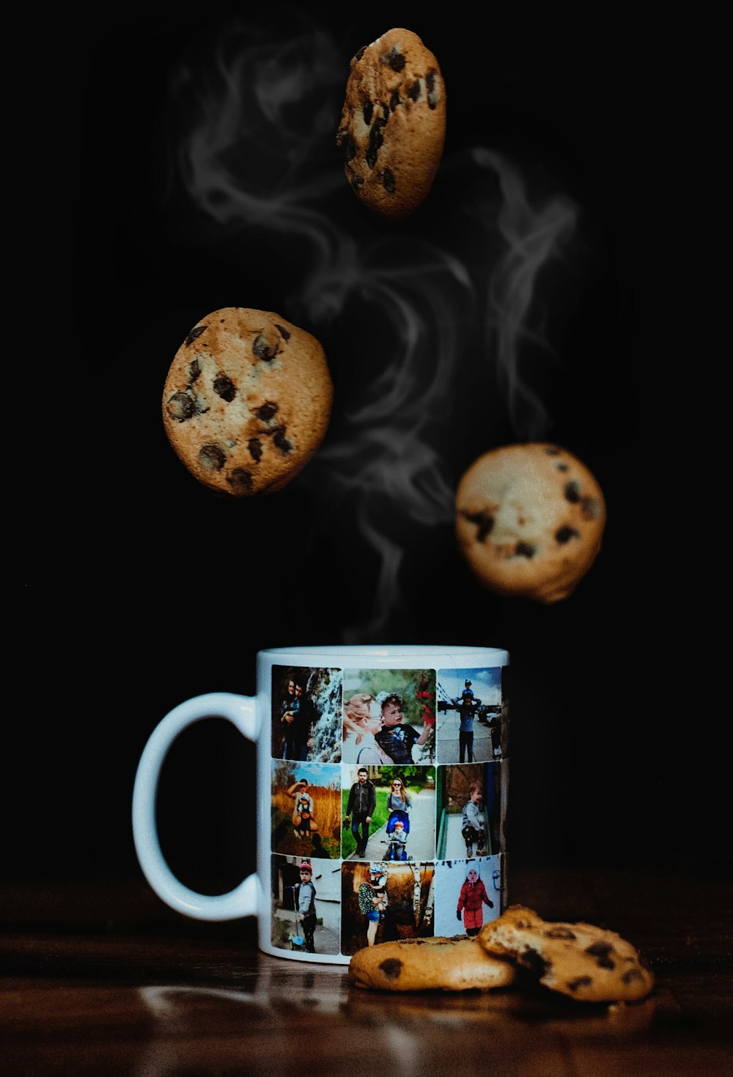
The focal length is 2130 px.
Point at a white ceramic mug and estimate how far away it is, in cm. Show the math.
Pixel: (346, 813)
Edge pixels: (158, 894), (507, 723)
Size in pixels = √((507 − 158)² + (894 − 723)²) = 389 px
Actual size ≈ 12.3 cm
Depth = focal length × actual size ÷ size in pixels = 2130 × 12.3 ÷ 389 = 67.3 cm
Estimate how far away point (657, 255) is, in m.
0.82
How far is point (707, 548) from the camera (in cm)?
83.4
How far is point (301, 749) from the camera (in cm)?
67.8
